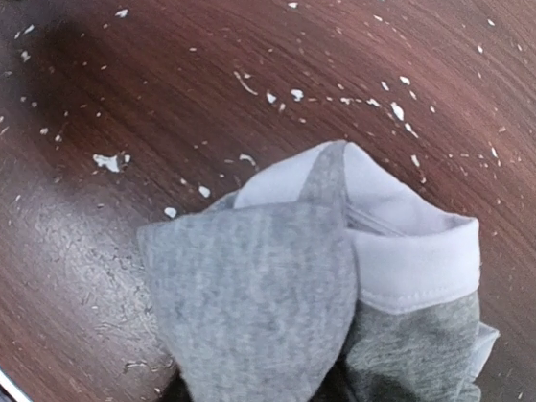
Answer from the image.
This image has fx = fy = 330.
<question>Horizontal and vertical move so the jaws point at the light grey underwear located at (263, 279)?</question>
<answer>Centering the claw on the light grey underwear located at (263, 279) means moving it 0.2cm to the right and 4.0cm up.</answer>
